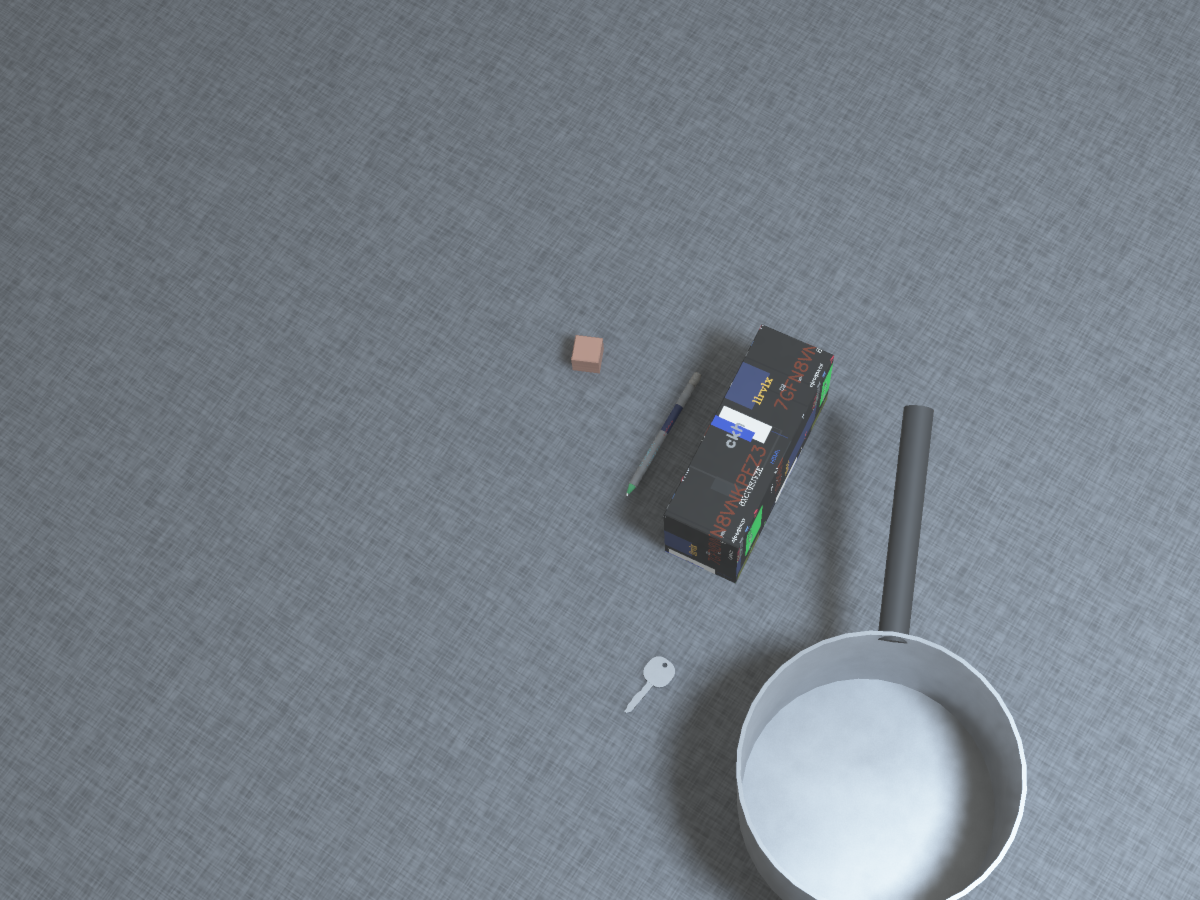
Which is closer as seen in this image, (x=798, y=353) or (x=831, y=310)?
(x=798, y=353)

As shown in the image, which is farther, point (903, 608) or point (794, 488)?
point (794, 488)

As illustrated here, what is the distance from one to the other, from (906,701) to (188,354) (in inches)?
25.66

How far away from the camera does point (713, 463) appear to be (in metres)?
1.436

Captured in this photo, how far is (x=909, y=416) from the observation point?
54.51 inches

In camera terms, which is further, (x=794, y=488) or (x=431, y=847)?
(x=794, y=488)

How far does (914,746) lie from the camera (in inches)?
56.48

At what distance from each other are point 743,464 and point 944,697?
0.230 m

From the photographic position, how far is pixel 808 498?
1516 millimetres

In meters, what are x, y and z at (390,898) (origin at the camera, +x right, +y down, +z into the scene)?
(-0.156, 0.333, 1.415)

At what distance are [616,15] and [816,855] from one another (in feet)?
2.479

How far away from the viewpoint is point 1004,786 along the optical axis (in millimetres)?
1378

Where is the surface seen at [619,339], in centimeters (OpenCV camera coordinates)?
(1.6, -9.1, 157.4)

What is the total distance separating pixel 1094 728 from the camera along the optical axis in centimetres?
143.7

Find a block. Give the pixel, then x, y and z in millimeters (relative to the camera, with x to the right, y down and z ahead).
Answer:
[587,354], at (-10, -78, 1546)

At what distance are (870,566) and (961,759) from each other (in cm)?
16.5

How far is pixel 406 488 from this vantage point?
153.5 cm

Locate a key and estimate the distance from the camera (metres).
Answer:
[653, 679], 1.463 metres

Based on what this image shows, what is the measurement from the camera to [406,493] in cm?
153.3
